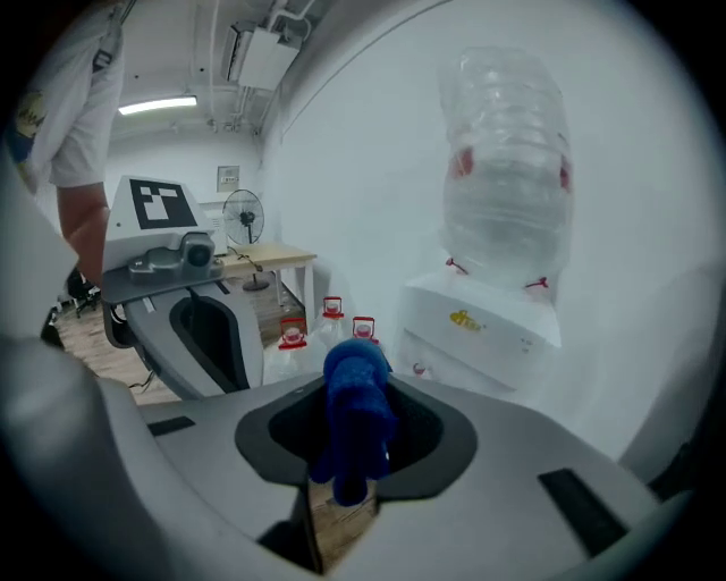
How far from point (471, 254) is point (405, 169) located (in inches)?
19.88

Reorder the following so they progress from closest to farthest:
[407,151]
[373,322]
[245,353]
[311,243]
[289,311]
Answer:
[245,353]
[407,151]
[373,322]
[311,243]
[289,311]

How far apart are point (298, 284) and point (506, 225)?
1.85m

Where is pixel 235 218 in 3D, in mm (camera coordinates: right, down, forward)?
(-1800, -948, 1976)

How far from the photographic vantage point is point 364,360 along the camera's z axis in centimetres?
9.4

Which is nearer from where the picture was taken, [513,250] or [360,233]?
[513,250]

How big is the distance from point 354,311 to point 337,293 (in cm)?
19.8

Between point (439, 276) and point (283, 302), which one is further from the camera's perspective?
point (283, 302)

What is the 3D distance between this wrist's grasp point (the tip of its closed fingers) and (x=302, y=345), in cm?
64.2

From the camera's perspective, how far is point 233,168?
8.788 ft

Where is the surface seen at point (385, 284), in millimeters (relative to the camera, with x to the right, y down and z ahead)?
(99, -9, 806)

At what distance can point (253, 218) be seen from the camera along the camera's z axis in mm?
2134

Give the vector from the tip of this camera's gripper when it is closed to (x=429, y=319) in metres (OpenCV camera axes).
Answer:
(0.137, 0.013, 0.221)

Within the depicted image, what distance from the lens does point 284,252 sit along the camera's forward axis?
109.6 centimetres

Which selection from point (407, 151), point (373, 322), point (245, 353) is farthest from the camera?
point (373, 322)

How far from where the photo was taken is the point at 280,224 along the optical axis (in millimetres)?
1909

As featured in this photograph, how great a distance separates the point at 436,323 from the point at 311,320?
3.482 ft

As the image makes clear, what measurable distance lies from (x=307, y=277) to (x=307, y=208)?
63.6cm

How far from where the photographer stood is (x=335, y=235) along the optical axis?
1062 millimetres

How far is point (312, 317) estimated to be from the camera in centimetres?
121.3

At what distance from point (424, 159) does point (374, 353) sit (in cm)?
70.9

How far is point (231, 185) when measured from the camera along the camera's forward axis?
2794 millimetres

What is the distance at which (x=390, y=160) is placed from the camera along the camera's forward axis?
64.7 centimetres

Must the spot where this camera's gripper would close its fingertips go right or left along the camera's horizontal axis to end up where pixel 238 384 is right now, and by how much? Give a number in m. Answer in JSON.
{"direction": "left", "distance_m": 0.069}

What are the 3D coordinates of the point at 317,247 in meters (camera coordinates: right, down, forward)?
(-0.362, -0.295, 1.276)

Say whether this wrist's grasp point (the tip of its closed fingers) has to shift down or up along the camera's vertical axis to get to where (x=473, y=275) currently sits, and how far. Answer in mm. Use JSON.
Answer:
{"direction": "up", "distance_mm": 76}

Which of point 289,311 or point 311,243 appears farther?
point 289,311
